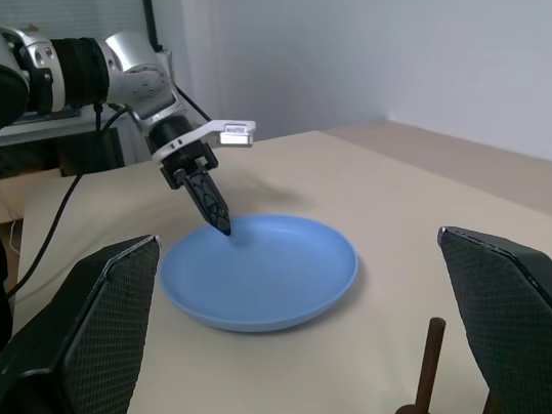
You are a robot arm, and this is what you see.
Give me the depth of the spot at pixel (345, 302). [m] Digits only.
0.366
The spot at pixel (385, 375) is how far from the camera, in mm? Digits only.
281
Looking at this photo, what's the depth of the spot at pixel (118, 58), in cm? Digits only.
38.7
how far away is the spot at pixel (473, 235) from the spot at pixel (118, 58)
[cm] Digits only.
38.6
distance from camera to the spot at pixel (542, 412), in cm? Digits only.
6.6
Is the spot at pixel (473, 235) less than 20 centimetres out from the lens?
yep
